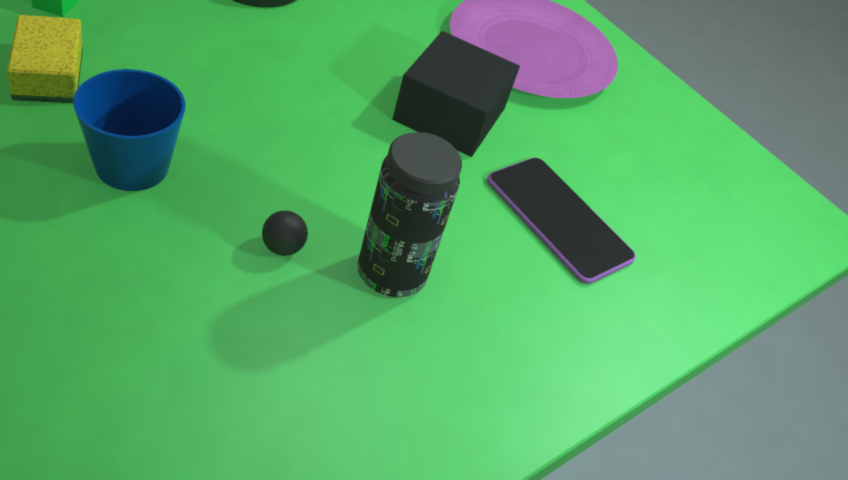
Depth-wise, how much farther is the box at column 455, row 92 than the ball at column 284, row 233? Answer in a sentence.
Answer:
The camera's distance to the box at column 455, row 92 is greater than its distance to the ball at column 284, row 233 by 0.141 meters.
Quick one: depth of the spot at column 457, row 28? Answer in a sentence.
Answer:
Measured from the camera, the spot at column 457, row 28 is 1.062 meters away.
How far away from the viewer does the phone at column 561, row 220 sit? Answer in a sentence.
Answer:
Measured from the camera, the phone at column 561, row 220 is 0.882 meters away.
Which is the closer of the two, the spot at column 283, row 242 or the spot at column 126, row 420? Answer in a sentence.
Answer:
Between the spot at column 283, row 242 and the spot at column 126, row 420, the one that comes first in depth is the spot at column 126, row 420.
Estimate depth: the spot at column 291, row 156. Answer in a sentence.
Answer:
The distance from the camera to the spot at column 291, row 156 is 0.872 meters.
Compared to the spot at column 417, row 127, how much farther from the lens is the spot at column 552, row 25? Answer in a sentence.
Answer:
The difference in camera distance, the spot at column 552, row 25 minus the spot at column 417, row 127, is 0.194 meters.
nearer the camera? the cup at column 130, row 115 or the spot at column 551, row 74
Answer in a sentence.
Answer:
Weighing the cup at column 130, row 115 against the spot at column 551, row 74 for camera distance, the nearer is the cup at column 130, row 115.
